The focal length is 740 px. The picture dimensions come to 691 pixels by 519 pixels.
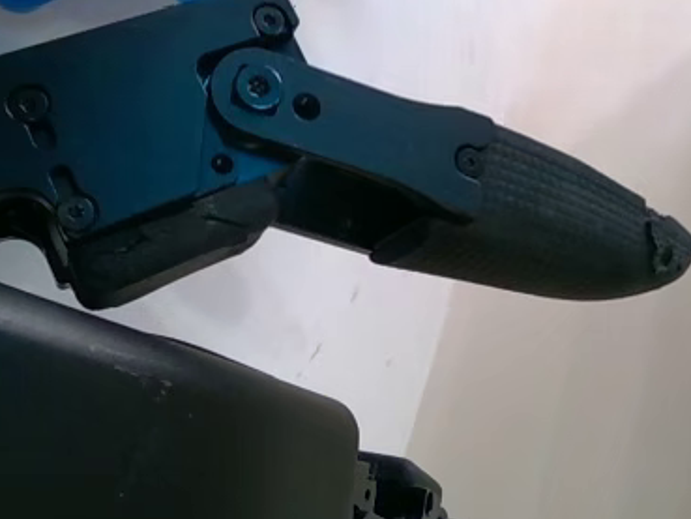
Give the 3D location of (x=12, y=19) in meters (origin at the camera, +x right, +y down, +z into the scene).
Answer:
(-0.095, -0.068, 0.201)

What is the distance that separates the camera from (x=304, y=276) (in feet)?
1.322

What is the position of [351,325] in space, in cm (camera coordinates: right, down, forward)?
(0.3, 4.1, 47.3)

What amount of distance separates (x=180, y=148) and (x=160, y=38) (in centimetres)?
1.3

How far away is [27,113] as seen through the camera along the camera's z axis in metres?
0.074

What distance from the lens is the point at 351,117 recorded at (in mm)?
87

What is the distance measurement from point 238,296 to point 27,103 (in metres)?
0.277

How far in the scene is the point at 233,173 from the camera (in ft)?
0.274

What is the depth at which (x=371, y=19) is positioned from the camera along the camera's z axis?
1.378ft

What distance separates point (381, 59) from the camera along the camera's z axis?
0.444 meters

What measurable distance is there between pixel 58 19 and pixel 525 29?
1.984 feet

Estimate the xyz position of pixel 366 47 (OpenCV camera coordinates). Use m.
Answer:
(0.012, -0.123, 0.422)

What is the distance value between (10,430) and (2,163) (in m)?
0.028

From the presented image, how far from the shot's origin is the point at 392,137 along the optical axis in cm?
8.8

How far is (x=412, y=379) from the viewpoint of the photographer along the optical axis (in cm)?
61.2

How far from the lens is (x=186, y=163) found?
0.266 feet
